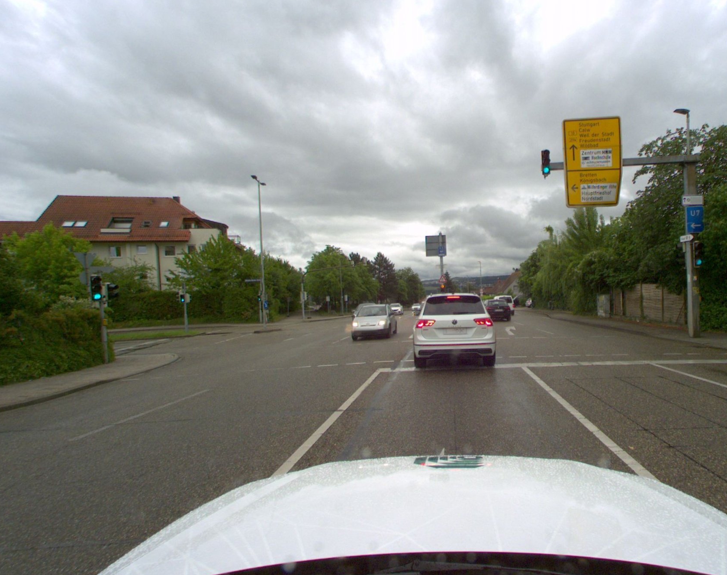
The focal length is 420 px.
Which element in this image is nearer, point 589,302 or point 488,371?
point 488,371

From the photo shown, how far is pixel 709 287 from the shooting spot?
1328 cm

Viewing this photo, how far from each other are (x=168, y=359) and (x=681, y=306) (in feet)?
66.8

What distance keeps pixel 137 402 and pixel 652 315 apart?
2069 centimetres

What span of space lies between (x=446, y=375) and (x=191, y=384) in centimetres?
550

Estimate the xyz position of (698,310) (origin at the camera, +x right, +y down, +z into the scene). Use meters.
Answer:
(13.01, 0.87, 14.15)

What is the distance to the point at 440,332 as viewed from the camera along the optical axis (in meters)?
8.56

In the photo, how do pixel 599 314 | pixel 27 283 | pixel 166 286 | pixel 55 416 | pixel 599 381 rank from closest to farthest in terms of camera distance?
pixel 599 381 → pixel 55 416 → pixel 27 283 → pixel 599 314 → pixel 166 286

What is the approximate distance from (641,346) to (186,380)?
1216 cm

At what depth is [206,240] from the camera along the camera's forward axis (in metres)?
50.6

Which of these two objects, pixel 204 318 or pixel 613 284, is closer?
pixel 613 284

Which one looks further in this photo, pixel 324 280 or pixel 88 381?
pixel 324 280

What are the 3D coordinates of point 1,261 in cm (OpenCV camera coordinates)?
(-958, -68, 1360)

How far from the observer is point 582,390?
618cm

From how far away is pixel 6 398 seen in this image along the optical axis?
965 cm

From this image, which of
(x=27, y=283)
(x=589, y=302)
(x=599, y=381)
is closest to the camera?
(x=599, y=381)

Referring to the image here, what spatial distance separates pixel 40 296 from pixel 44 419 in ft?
27.3

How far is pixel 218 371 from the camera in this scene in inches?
454

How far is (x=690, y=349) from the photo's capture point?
10118 mm

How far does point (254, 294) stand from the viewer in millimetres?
43290

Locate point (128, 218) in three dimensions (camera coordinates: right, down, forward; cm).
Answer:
(-2495, -746, 5227)

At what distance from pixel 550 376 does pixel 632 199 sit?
44.3ft

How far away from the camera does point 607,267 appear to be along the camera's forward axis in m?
23.3
